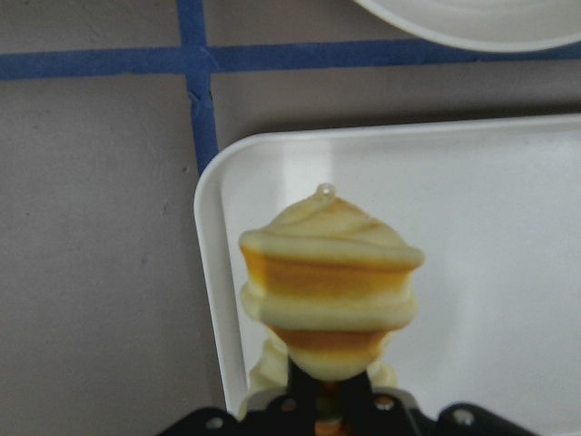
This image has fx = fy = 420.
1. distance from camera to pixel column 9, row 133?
18.1 centimetres
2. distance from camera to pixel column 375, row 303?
12.0 centimetres
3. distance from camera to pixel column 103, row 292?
21.6 centimetres
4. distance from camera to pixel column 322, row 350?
12.0 centimetres
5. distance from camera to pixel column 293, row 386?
12.5 centimetres
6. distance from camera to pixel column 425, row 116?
18.5 centimetres
